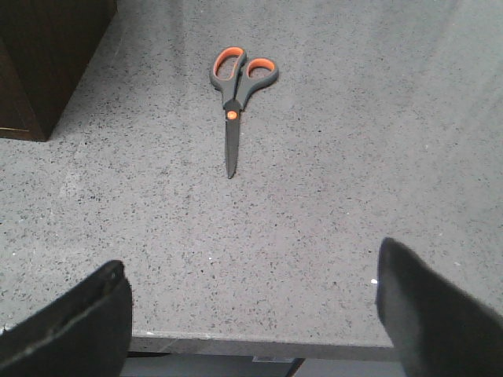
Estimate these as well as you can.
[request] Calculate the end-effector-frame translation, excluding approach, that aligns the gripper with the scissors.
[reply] Left by 1.9 cm, then up by 1.4 cm.
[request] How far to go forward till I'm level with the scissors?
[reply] Approximately 34.7 cm.
